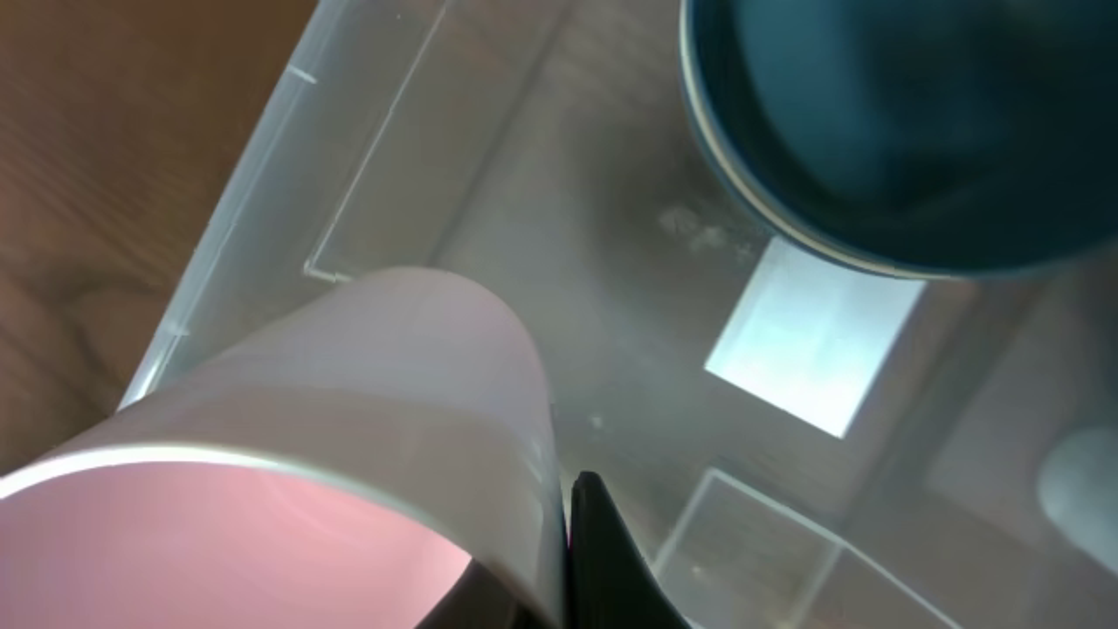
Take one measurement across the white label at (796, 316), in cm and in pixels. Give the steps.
Real size ≈ 7.2 cm
Edges: (744, 288), (883, 363)
Apparent size = √((883 − 744)² + (363 − 288)²) = 158 px
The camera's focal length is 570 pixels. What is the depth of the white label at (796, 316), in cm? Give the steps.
Depth = focal length × real size ÷ apparent size = 570 × 7.2 ÷ 158 = 26.0 cm
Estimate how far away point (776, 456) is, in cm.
26.9
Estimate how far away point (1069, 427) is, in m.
0.257
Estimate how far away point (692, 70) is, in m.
0.179
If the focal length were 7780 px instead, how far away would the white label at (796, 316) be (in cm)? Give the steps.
Depth = focal length × real size ÷ apparent size = 7780 × 7.2 ÷ 158 = 354.5 cm
